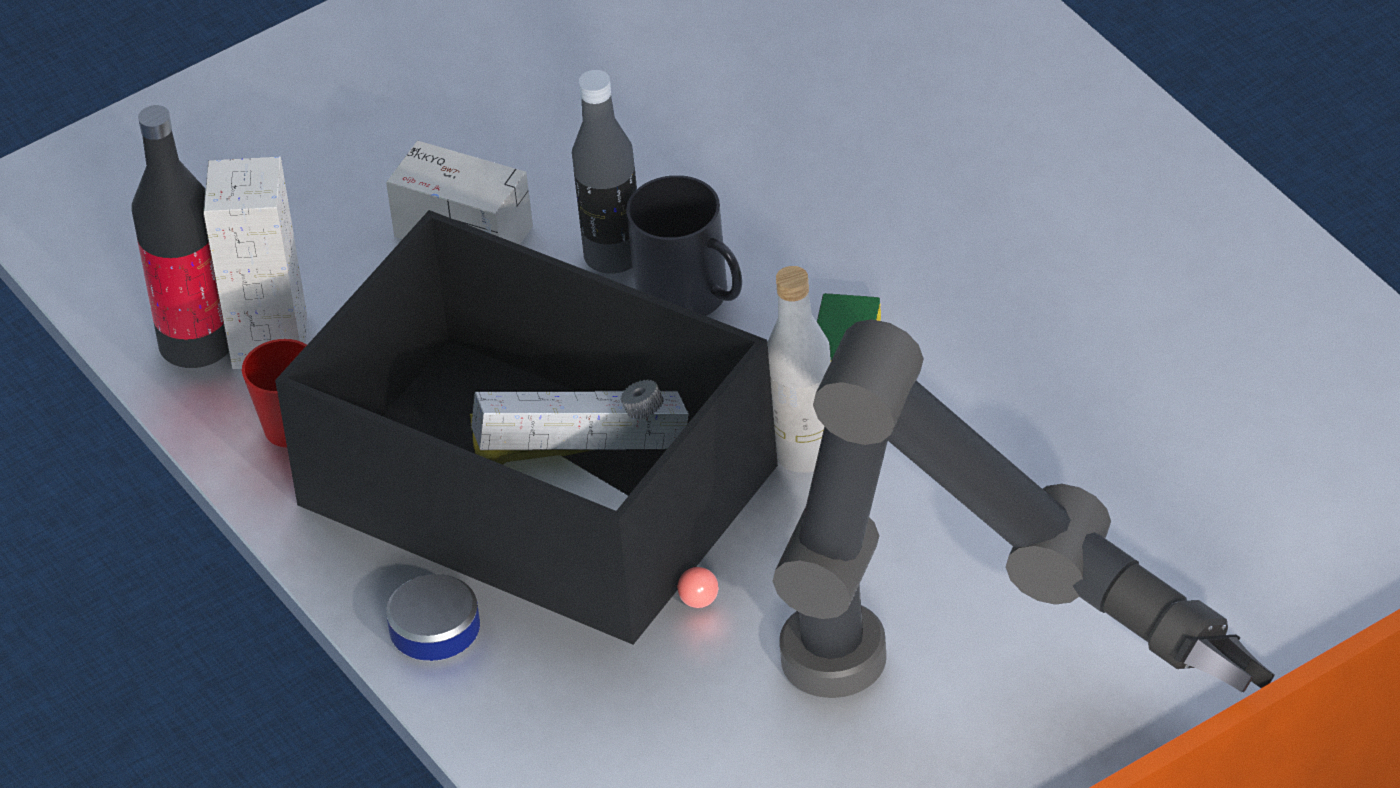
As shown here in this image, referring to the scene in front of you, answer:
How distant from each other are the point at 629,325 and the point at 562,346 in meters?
0.106

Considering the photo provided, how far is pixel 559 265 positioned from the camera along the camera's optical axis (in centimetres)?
517.5

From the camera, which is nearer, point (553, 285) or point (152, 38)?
point (553, 285)

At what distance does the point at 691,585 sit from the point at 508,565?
0.568ft

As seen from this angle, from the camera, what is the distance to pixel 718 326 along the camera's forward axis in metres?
5.102

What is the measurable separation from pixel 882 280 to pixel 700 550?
40.6 cm

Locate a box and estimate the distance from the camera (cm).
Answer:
(572, 421), 511.4 cm

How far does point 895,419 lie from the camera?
15.444 ft

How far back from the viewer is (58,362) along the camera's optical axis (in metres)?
6.481

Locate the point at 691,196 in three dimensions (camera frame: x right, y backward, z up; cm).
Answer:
(-0.8, -534.8, 19.3)

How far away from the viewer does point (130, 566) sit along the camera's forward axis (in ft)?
20.469

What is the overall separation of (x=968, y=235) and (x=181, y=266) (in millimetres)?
782

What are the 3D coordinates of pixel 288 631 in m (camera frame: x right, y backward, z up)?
(-0.464, -6.152, -0.268)

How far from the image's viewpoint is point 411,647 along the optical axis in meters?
5.048

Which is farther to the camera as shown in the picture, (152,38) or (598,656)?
(152,38)

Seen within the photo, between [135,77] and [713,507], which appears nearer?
[713,507]

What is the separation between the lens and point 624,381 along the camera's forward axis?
5238 mm

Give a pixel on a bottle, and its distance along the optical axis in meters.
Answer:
(603, 178), 5.315 meters

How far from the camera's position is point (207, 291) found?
17.365ft
